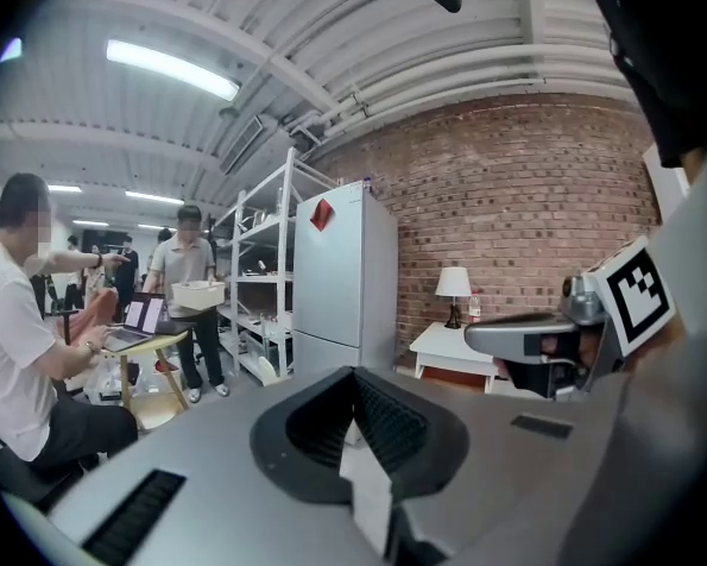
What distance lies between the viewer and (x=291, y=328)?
117.3 cm

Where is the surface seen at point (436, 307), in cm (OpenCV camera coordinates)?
(57.8, 17.0, 118.6)

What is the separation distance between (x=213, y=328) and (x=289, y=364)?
69.6 centimetres

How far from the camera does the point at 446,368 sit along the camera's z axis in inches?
25.97

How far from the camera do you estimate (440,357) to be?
676 millimetres

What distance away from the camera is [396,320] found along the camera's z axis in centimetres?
135.1

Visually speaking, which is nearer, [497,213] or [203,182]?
[497,213]

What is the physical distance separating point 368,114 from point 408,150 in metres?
0.477

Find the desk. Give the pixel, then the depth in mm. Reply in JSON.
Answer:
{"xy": [450, 340], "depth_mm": 764}

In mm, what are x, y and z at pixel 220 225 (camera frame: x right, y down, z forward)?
(-1955, -851, 2194)

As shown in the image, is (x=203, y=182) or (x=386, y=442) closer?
(x=386, y=442)

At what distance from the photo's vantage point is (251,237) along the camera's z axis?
1.501 metres

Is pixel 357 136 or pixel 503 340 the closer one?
pixel 503 340

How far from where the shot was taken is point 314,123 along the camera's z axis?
1.337 m

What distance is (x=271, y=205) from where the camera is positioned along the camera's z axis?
176.5 cm

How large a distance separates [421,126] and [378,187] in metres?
0.669

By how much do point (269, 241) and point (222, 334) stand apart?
60.55 inches

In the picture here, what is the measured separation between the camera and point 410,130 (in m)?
1.246
